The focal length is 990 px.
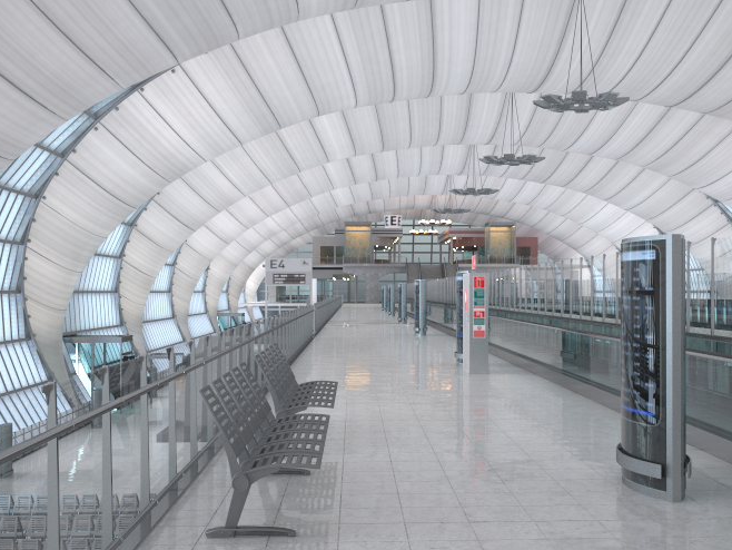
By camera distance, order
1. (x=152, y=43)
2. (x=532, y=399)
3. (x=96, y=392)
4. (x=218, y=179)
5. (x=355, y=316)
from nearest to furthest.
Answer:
(x=96, y=392) < (x=532, y=399) < (x=152, y=43) < (x=355, y=316) < (x=218, y=179)

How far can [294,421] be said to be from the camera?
7.79 metres

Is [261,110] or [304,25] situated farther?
[261,110]

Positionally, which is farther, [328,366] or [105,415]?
[328,366]

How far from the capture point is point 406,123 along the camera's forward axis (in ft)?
210

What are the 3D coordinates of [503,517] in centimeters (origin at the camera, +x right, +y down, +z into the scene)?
(90, 159, 641)

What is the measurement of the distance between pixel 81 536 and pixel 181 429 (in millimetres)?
2906

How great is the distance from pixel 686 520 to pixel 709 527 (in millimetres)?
201

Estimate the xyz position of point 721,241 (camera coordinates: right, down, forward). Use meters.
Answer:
(4.71, -0.45, 12.86)

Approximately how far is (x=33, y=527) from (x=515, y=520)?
3168 mm

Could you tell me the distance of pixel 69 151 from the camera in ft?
144

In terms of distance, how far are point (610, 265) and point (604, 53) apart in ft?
97.7

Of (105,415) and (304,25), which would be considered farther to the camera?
(304,25)

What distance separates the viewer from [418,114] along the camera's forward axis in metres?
63.1

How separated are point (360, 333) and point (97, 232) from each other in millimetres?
19284

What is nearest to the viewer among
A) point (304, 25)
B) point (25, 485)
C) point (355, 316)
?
point (25, 485)

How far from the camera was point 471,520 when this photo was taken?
20.8ft

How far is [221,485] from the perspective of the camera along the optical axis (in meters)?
7.55

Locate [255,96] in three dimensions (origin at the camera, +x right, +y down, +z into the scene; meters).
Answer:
(-5.06, -8.19, 45.65)

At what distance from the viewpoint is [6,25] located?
26.7 metres

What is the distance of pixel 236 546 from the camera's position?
5.76 m

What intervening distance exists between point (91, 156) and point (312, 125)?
20.2 meters

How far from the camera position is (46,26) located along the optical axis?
2730 centimetres
